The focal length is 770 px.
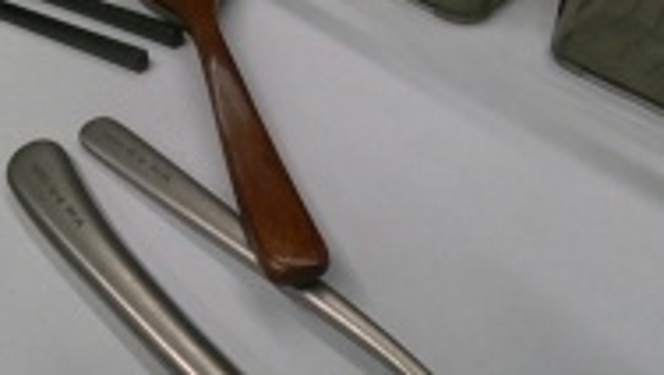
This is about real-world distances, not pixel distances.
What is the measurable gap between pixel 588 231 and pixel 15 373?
0.14 metres

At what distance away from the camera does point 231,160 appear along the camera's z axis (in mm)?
197

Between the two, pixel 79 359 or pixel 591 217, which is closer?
pixel 79 359

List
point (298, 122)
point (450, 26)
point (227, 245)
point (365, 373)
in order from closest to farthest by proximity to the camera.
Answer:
point (365, 373), point (227, 245), point (298, 122), point (450, 26)

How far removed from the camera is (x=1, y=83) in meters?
0.23

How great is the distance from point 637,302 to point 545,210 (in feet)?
0.10

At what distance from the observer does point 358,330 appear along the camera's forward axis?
0.17m

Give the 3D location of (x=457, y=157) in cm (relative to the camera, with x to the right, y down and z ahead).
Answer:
(3.2, -0.8, 20.9)

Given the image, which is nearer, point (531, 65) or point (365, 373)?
point (365, 373)

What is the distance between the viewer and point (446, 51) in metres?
0.24

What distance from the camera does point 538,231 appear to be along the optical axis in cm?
19.2

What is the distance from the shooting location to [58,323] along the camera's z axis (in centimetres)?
17.5

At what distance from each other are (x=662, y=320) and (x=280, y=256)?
83mm

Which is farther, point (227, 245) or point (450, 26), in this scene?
point (450, 26)

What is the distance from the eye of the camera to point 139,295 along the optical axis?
0.18m

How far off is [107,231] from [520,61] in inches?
5.10

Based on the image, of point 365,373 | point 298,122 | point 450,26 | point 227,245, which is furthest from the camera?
point 450,26

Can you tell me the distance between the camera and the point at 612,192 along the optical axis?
0.658ft

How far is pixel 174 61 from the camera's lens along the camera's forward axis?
0.780ft

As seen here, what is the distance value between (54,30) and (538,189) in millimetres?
161

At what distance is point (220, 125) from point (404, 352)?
0.259 feet

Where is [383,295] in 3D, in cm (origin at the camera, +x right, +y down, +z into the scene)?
(1.1, 2.5, 18.0)

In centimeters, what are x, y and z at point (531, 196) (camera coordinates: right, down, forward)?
(4.9, 0.2, 19.9)
